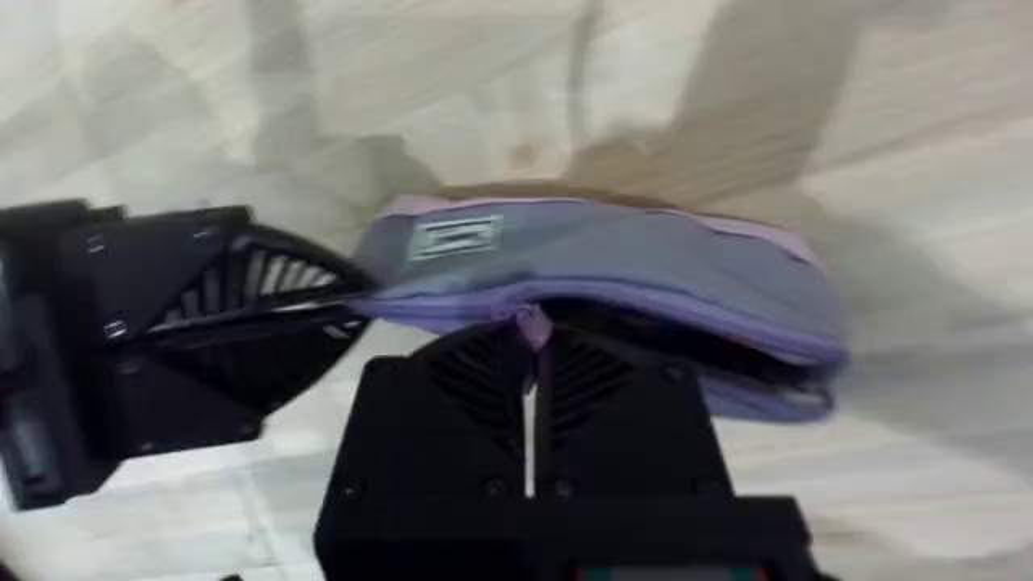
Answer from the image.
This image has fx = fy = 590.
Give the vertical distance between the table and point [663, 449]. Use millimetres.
206
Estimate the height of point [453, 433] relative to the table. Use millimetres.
210
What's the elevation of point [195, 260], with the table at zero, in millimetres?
136
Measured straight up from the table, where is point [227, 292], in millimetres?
130
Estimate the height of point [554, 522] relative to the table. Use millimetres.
229
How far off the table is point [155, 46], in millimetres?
0
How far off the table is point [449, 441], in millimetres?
212
